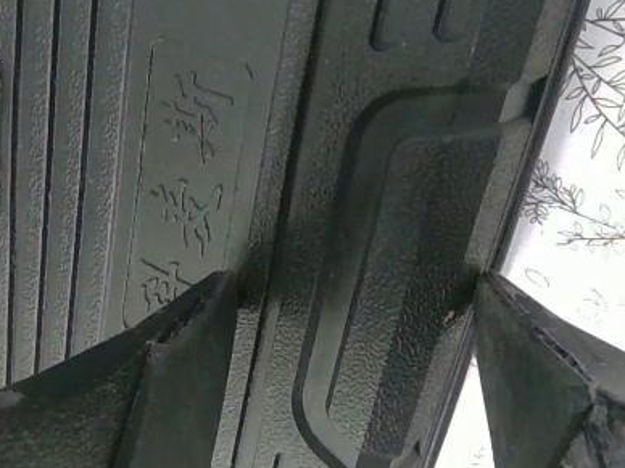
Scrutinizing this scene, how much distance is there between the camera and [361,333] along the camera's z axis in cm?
13.7

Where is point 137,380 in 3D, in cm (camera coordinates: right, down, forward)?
(-2.4, 2.0, 8.8)

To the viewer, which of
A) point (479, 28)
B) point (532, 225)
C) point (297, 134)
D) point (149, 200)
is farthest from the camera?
point (532, 225)

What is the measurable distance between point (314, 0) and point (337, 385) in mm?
83

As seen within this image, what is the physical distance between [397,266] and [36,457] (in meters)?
0.081

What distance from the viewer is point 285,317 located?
147 mm

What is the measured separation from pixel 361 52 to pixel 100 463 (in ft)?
0.274

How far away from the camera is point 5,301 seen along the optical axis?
0.198 m

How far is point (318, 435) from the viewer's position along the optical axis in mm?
153

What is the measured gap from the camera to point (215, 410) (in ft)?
0.417

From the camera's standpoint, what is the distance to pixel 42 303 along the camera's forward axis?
19.0 centimetres

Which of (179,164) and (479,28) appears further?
(179,164)

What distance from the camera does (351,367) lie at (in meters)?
0.141

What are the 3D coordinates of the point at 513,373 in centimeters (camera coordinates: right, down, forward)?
(3.4, 2.4, 10.5)

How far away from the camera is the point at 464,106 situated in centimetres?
11.5

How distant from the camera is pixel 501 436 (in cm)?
11.4

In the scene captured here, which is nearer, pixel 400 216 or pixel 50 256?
pixel 400 216

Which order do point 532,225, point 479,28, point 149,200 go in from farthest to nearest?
1. point 532,225
2. point 149,200
3. point 479,28

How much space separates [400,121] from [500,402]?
5.6 cm

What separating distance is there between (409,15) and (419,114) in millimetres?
18

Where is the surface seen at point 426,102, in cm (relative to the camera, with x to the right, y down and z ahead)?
(2.1, -2.5, 11.7)

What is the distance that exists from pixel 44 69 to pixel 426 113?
10.1 centimetres

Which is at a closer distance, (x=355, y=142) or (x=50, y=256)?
(x=355, y=142)
